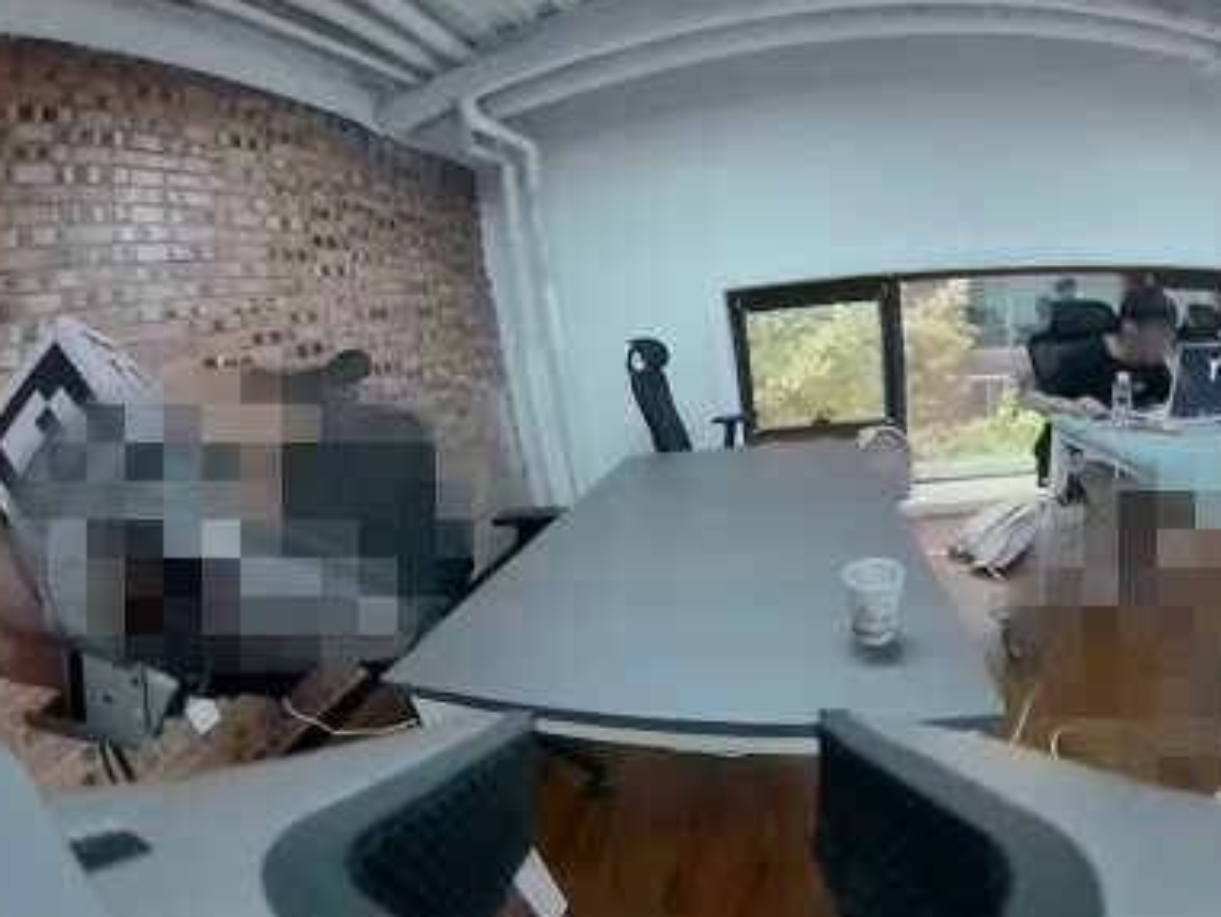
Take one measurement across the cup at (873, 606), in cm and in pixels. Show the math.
Actual size ≈ 10.7 cm
Endpoints: (873, 559), (873, 646)
Size in pixels = 646 - 559 = 87 px
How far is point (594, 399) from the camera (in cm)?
265.8
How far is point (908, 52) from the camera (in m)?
1.87
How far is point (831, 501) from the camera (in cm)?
102.9
